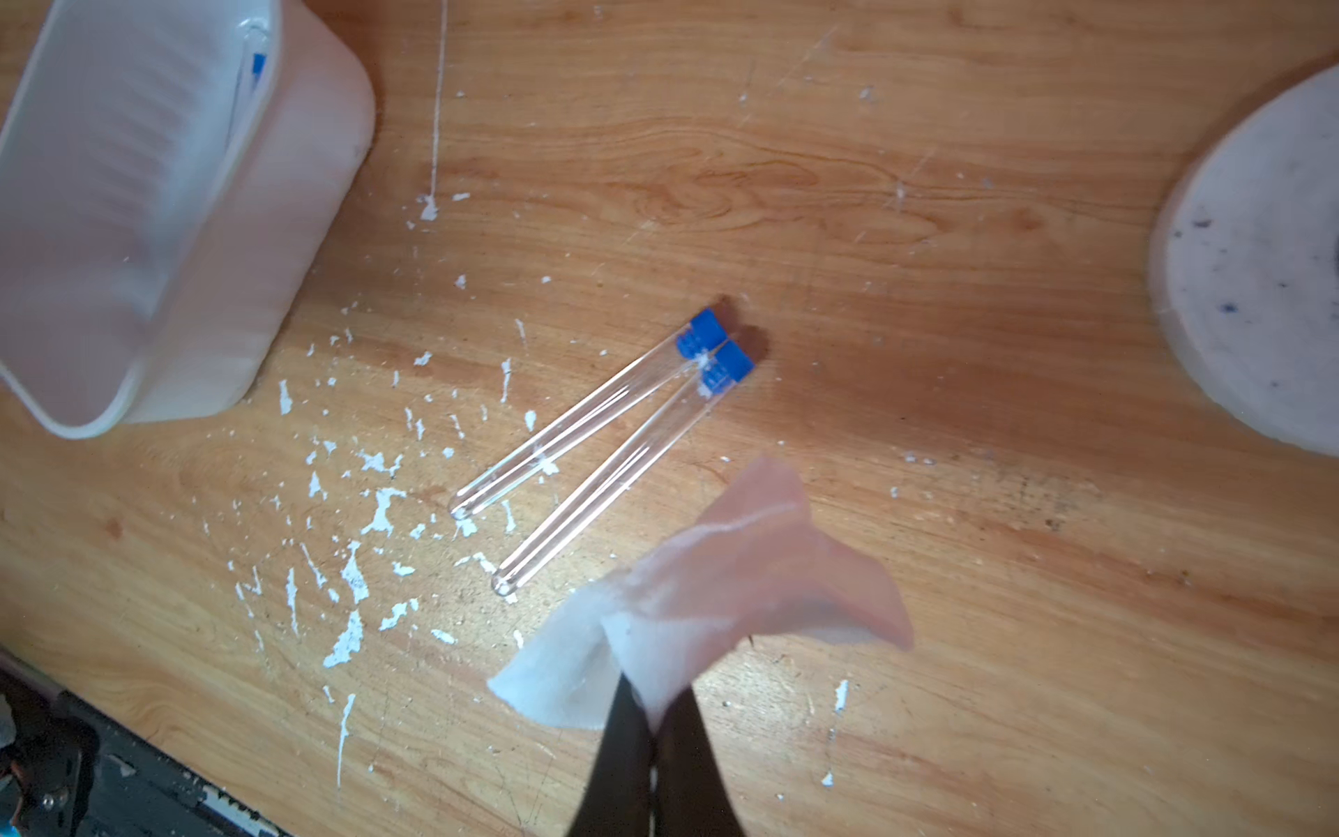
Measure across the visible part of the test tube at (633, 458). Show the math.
Actual span: about 16.6 cm
Endpoints: (497, 592), (743, 352)
Apparent span = sqrt((743 - 497)^2 + (592 - 352)^2) = 344 px
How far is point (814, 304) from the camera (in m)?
0.202
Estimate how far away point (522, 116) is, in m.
0.244
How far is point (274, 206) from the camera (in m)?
0.238
